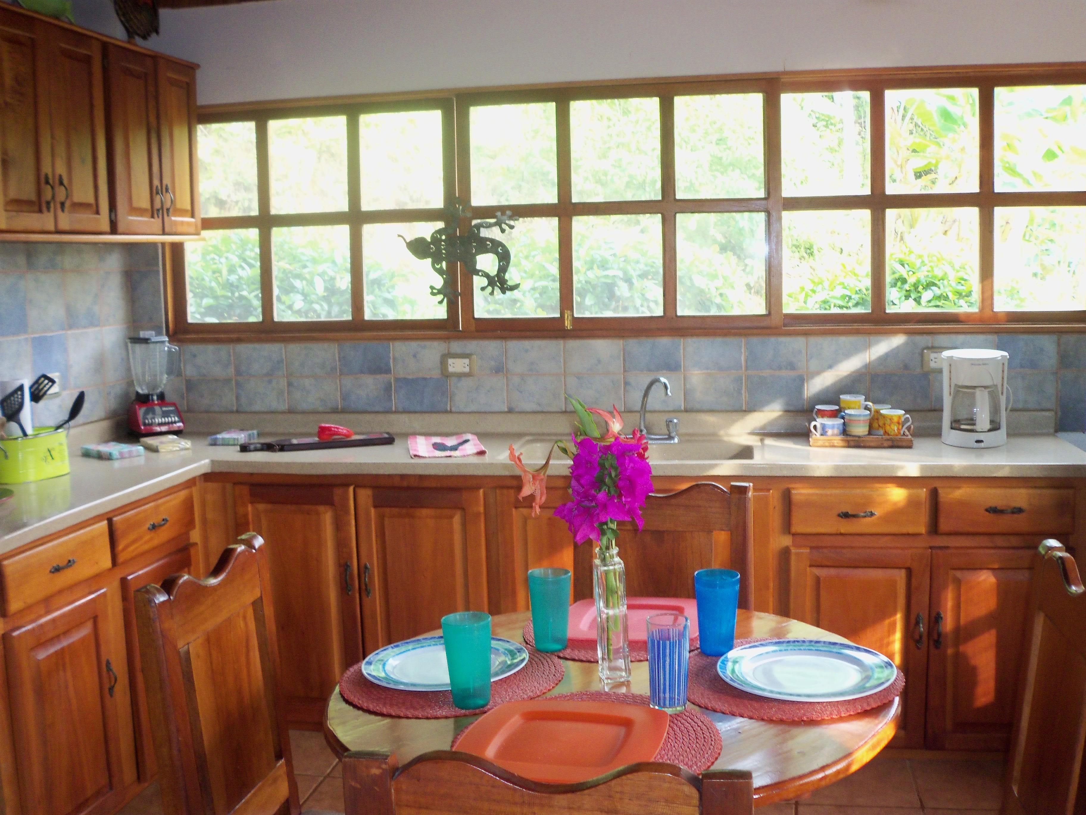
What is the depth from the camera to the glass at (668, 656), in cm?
168.0
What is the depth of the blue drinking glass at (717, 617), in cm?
191.1
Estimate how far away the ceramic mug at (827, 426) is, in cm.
326.4
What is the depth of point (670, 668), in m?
1.646
